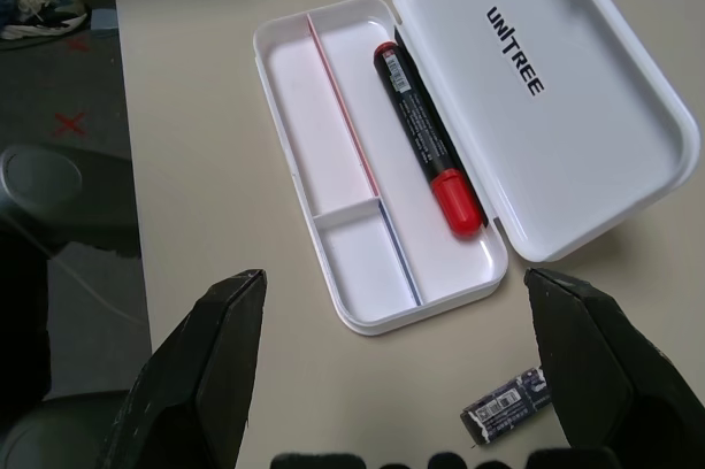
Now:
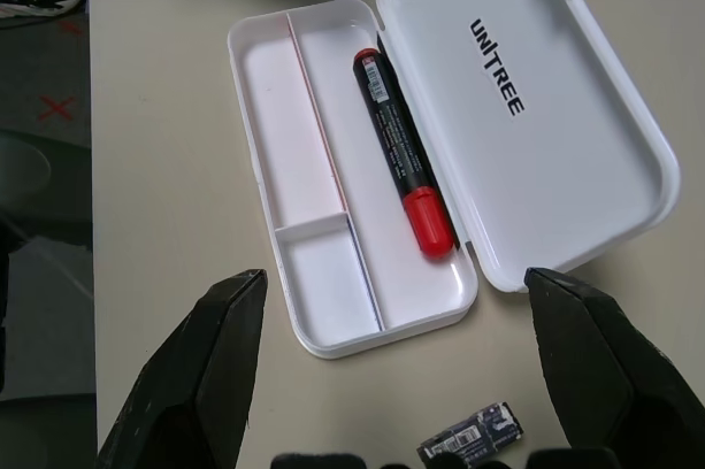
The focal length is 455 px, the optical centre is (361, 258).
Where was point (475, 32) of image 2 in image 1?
[492, 20]
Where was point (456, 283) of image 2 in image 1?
[486, 258]
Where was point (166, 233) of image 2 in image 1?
[208, 227]
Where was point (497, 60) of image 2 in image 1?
[515, 44]
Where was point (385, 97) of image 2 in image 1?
[407, 87]
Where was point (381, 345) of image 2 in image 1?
[418, 320]
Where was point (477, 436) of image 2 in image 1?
[518, 398]
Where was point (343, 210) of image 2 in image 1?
[374, 196]
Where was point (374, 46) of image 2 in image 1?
[392, 40]
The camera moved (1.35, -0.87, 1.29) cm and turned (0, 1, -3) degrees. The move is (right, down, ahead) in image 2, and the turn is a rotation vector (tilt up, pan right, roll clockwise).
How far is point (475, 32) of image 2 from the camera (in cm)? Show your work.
In image 1: (492, 20)
Lens distortion: small
Corrected for the turn = (492, 20) rotated by (0, -1, 3) degrees = (496, 28)
Parallax in x = 496 - 475 = 21 px
Pixels from centre = 496 - 361 = 135 px
Depth = (focal length × move right - pixels from centre × move ahead) / parallax = (455 × 1.35 - 135 × 1.29) / 21 = (614.25 - 174.15) / 21 = 440.1 / 21 = 21.0 cm
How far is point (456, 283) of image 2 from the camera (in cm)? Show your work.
In image 1: (486, 258)
Lens distortion: small
Corrected for the turn = (486, 258) rotated by (0, -1, 3) degrees = (477, 264)
Parallax in x = 477 - 456 = 21 px
Pixels from centre = 477 - 361 = 116 px
Depth = (focal length × move right - pixels from centre × move ahead) / parallax = (455 × 1.35 - 116 × 1.29) / 21 = (614.25 - 149.64) / 21 = 464.61 / 21 = 22.1 cm
